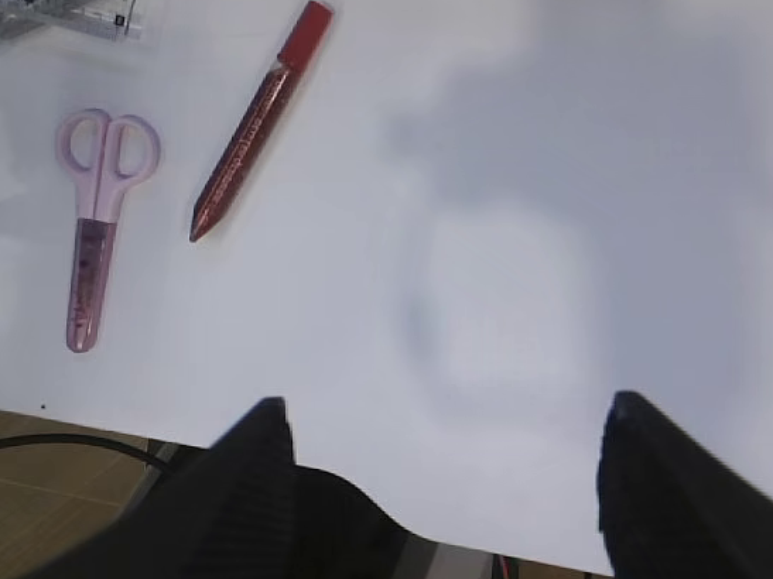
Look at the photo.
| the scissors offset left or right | Left by 16.9 centimetres. |
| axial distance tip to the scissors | 24.5 centimetres. |
